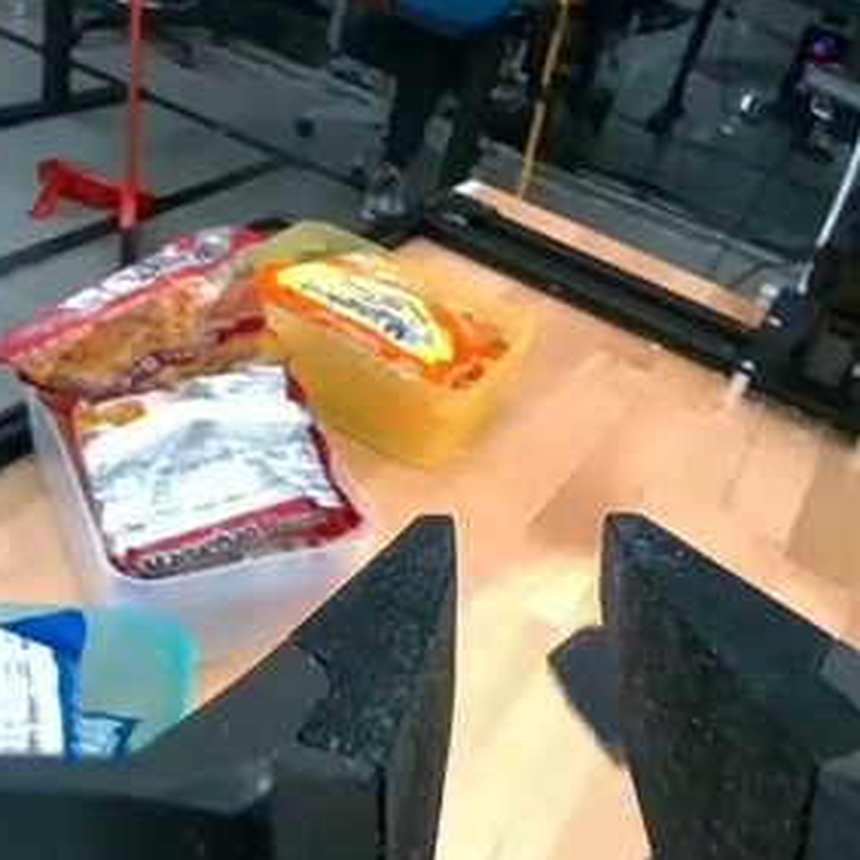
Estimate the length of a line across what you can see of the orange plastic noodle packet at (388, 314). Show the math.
Real size ≈ 13.8 cm
Edges: (291, 262), (485, 366)
Size in the image = sqrt((485 - 291)^2 + (366 - 262)^2) = 220 px
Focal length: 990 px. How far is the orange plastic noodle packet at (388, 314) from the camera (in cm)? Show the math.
Distance from the camera = focal length * real size / size in the image = 990 * 13.8 / 220 = 62.1 cm
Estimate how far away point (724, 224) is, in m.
3.583
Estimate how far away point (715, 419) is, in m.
0.748
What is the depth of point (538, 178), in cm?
352.1
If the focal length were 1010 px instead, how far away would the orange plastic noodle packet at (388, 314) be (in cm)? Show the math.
Distance from the camera = focal length * real size / size in the image = 1010 * 13.8 / 220 = 63.4 cm
